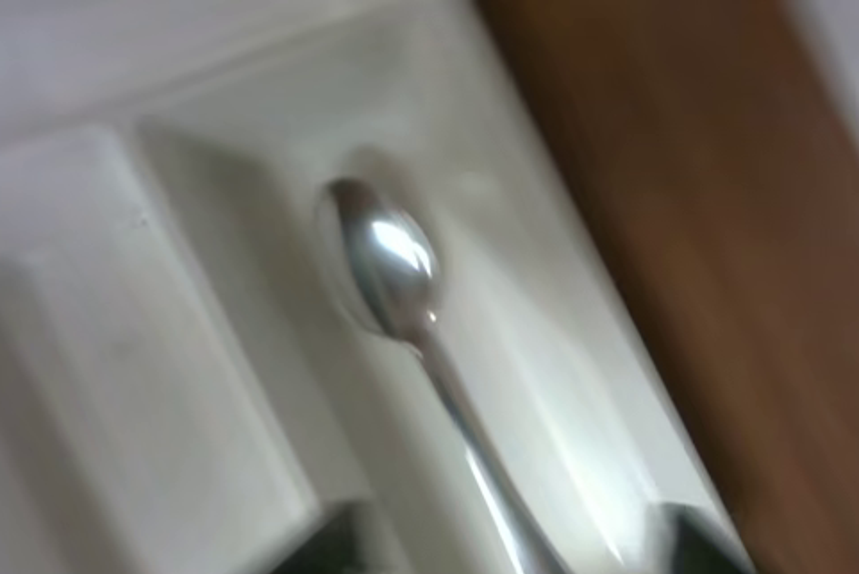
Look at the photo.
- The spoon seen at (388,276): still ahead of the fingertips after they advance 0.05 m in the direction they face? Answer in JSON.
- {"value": true}
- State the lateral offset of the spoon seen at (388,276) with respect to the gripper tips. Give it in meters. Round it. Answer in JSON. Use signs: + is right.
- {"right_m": -0.04}
